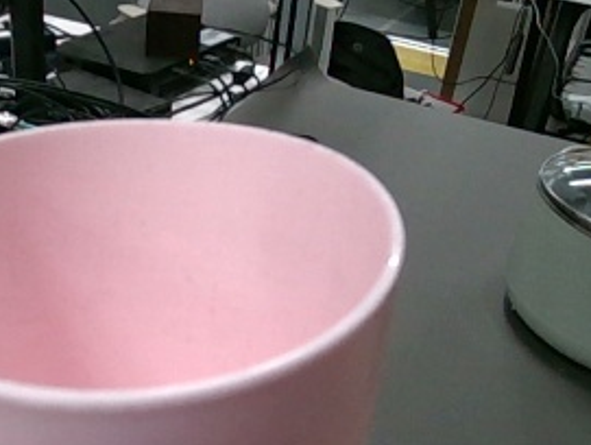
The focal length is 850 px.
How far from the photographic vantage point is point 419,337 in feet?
2.61

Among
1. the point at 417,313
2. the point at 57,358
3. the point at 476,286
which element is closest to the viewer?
the point at 57,358

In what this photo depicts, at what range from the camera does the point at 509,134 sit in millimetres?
1262

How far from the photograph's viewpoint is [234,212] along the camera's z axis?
138 mm

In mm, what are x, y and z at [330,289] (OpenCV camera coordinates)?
(5, 10, 129)

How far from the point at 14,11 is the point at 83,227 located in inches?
36.36

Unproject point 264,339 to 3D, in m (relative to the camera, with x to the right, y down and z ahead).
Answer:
(-0.005, 0.020, 0.142)

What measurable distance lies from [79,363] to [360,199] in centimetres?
5.9

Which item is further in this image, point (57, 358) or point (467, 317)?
point (467, 317)

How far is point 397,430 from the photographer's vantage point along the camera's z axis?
0.68 m

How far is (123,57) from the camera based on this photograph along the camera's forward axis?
1.20 meters

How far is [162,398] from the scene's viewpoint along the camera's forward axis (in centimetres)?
7.5

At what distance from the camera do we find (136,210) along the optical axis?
0.14 meters

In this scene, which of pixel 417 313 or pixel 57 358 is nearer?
pixel 57 358

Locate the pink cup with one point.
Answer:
(134, 391)

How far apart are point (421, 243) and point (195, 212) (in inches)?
32.45

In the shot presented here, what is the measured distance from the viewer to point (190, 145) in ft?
0.45

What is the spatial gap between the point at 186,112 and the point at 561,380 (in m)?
0.63
